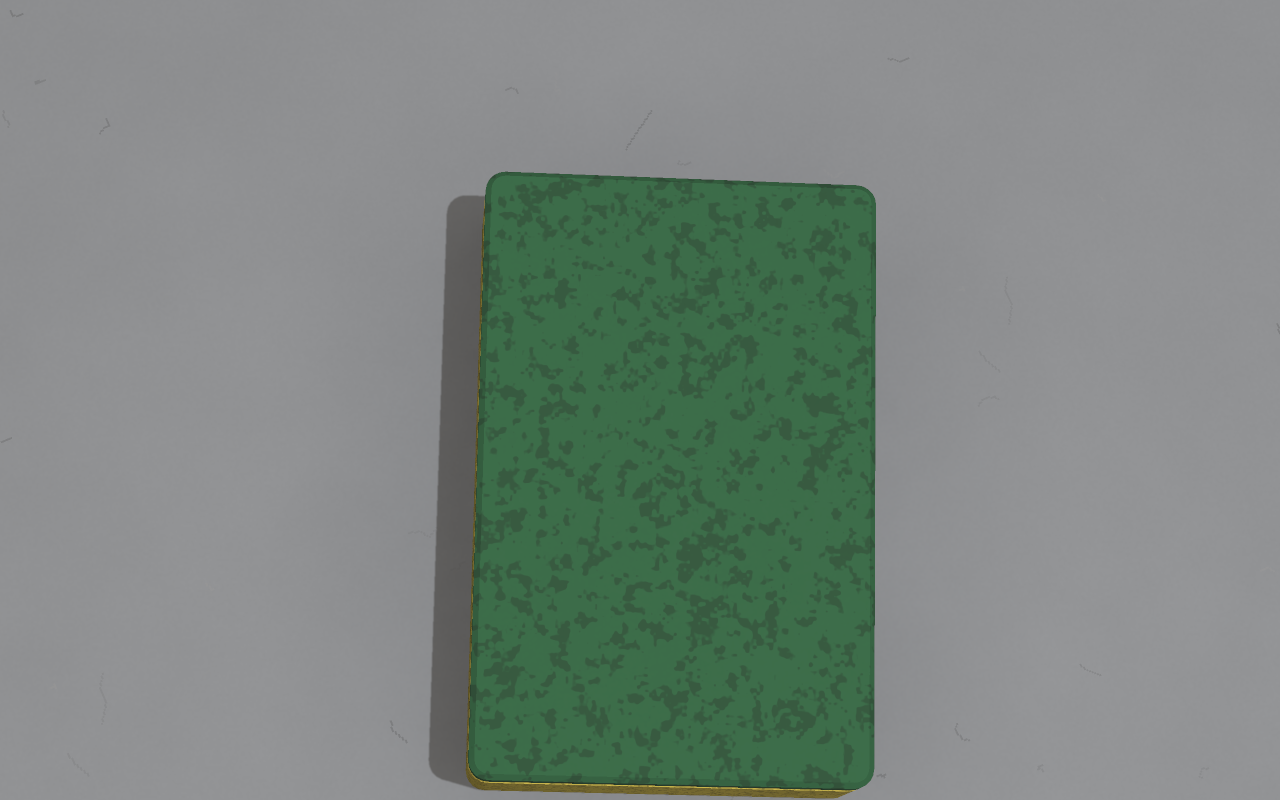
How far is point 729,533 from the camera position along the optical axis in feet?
1.662

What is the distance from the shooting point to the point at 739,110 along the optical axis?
0.554 meters

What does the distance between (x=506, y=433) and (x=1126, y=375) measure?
4.84 inches

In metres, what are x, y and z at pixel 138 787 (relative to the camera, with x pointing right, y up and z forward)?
(-0.090, -0.069, 0.521)

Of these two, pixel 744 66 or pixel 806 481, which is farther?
pixel 744 66

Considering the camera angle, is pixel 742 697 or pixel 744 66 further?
pixel 744 66

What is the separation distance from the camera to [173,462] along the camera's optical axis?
532 millimetres

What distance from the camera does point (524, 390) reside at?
1.669ft

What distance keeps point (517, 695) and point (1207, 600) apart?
13.5 centimetres

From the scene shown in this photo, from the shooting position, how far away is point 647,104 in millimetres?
552

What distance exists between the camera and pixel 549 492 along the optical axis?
50.5 centimetres

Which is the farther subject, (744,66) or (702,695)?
(744,66)

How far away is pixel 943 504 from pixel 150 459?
0.481ft

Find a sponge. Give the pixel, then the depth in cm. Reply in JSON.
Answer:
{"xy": [674, 488], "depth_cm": 50.7}

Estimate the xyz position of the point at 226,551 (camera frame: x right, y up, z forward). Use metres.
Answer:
(-0.075, -0.028, 0.530)

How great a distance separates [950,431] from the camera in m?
0.544

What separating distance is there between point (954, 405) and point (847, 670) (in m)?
0.066

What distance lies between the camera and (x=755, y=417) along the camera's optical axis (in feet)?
1.676
